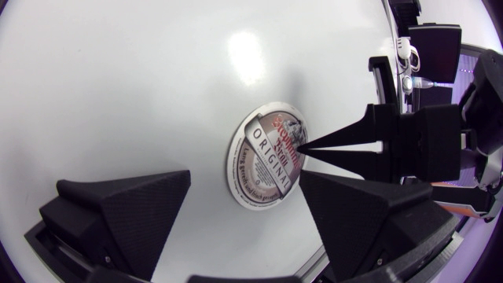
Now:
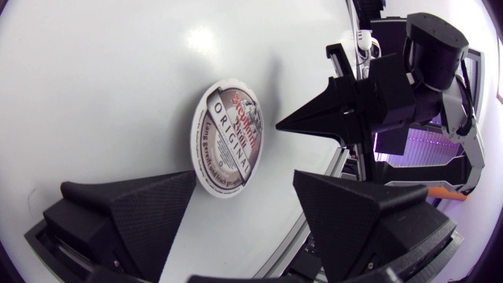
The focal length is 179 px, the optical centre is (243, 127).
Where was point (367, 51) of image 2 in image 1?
[407, 60]
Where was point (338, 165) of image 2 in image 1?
hidden
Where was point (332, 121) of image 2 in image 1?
moved
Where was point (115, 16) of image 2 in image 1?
[191, 35]
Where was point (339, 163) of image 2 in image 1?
hidden
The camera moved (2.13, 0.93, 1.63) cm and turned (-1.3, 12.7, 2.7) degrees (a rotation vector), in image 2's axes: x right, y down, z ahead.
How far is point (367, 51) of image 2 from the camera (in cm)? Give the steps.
Same point in image 1: (407, 60)
Lens distortion: too large to triangulate
Estimated depth ≈ 82.5 cm
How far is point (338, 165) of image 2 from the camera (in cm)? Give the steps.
Same point in image 1: hidden, so can't triangulate
Estimated depth ≈ 42.0 cm
